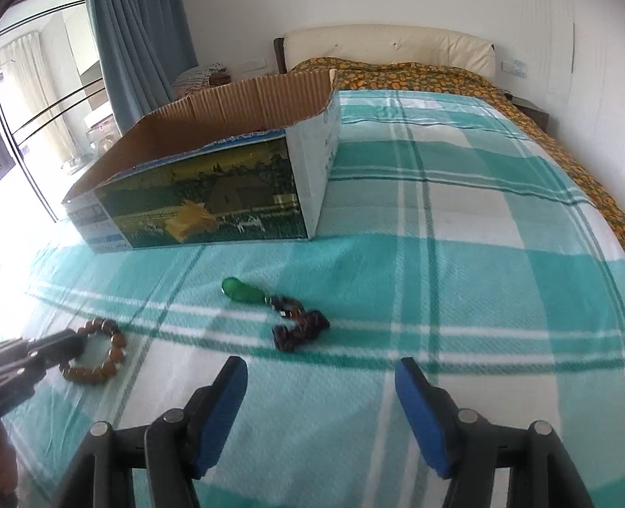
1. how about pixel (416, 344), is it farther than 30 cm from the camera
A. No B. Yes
A
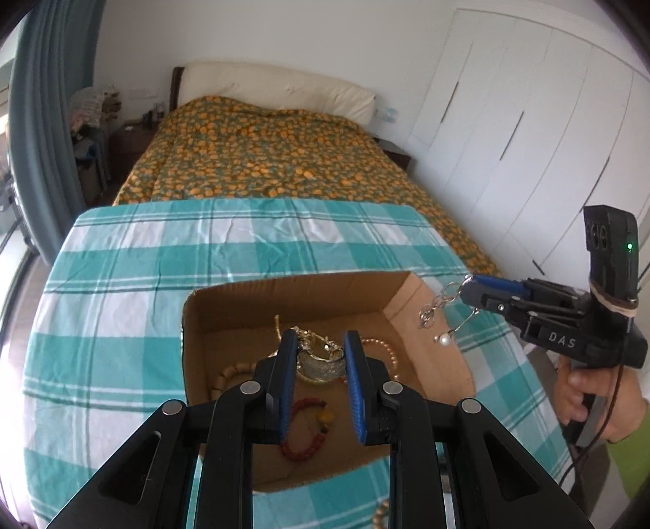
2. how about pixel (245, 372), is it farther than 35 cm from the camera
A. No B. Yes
A
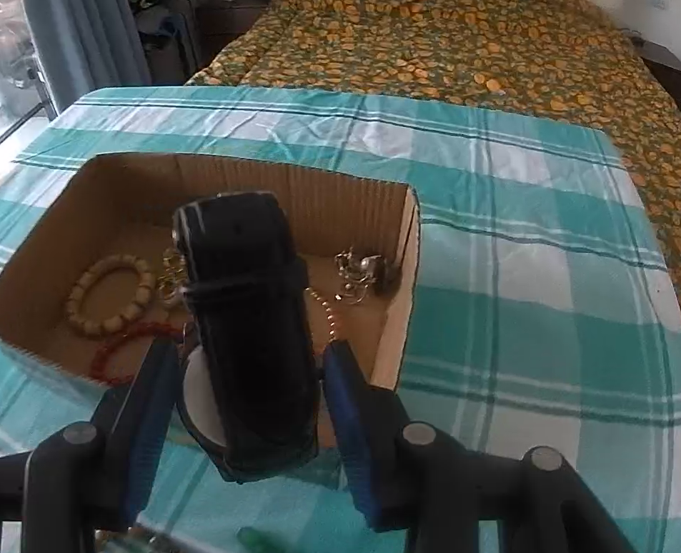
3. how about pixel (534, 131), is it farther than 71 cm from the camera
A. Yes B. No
B
